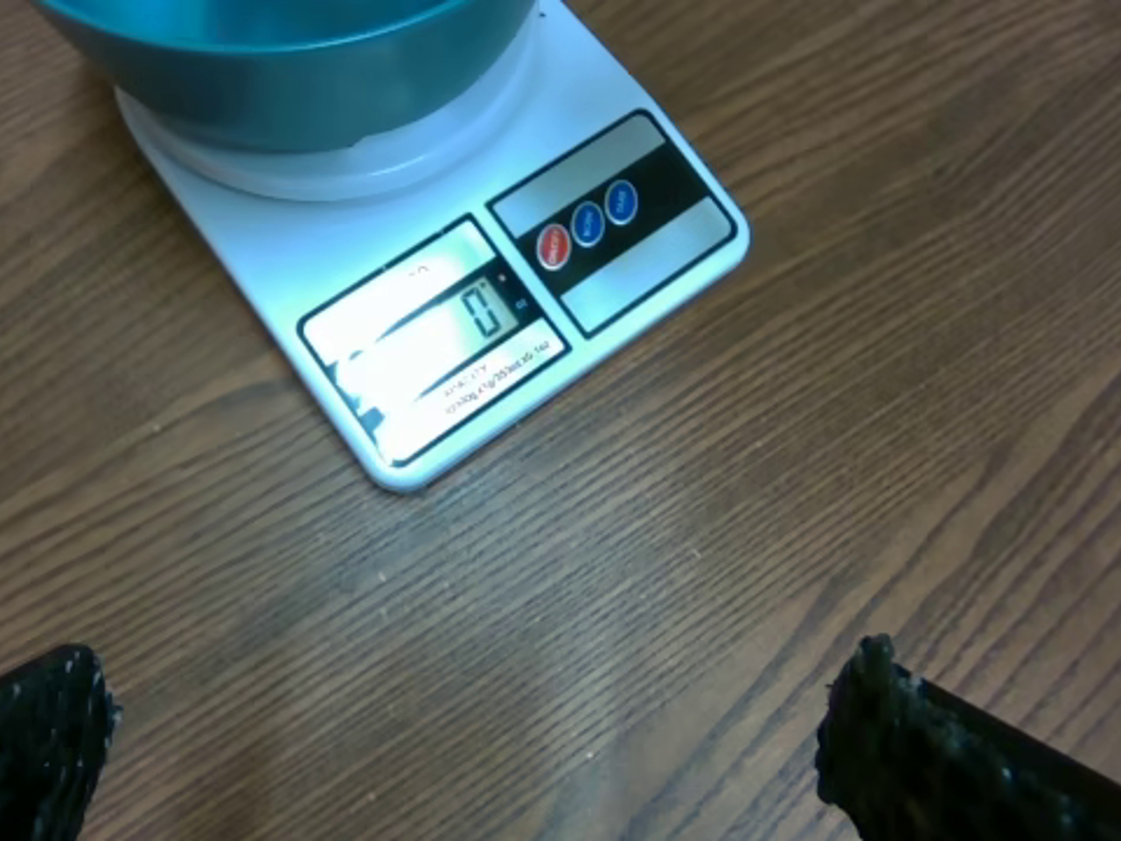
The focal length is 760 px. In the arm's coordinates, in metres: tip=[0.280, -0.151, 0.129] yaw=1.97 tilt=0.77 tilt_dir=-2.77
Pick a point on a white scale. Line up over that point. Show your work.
White scale: at (456, 255)
Where the gripper would land: (464, 679)
Gap right in the image ≈ -0.005 m
Gap up in the image ≈ 0.128 m
Image right, in the arm's axes = (cos(yaw), sin(yaw)) = (cos(1.97), sin(1.97)) = (-0.389, 0.921)
Image up, in the arm's axes = (-sin(yaw), cos(yaw)) = (-0.921, -0.389)
Move = gap right × image right + gap up × image up = -0.005 × (-0.389, 0.921) + 0.128 × (-0.921, -0.389) = (-0.116, -0.054) m
New position = tip + move = (0.280, -0.151) + (-0.116, -0.054) = (0.164, -0.205) m
Distance to move = √((-0.116)² + (-0.054)²) = 0.128 m
Lined up to begin with (within 0.02 m)? 0.128 ≥ 0.02, so no
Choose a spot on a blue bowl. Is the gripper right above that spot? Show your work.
Blue bowl: at (269, 73)
Where the gripper would land: (464, 679)
Gap right in the image ≈ -0.048 m
Gap up in the image ≈ 0.131 m
Image right, in the arm's axes = (cos(yaw), sin(yaw)) = (cos(1.97), sin(1.97)) = (-0.389, 0.921)
Image up, in the arm's axes = (-sin(yaw), cos(yaw)) = (-0.921, -0.389)
Move = gap right × image right + gap up × image up = -0.048 × (-0.389, 0.921) + 0.131 × (-0.921, -0.389) = (-0.102, -0.095) m
New position = tip + move = (0.280, -0.151) + (-0.102, -0.095) = (0.178, -0.246) m
Distance to move = √((-0.102)² + (-0.095)²) = 0.139 m
Lined up (within 0.02 m)? 0.139 ≥ 0.02, so no
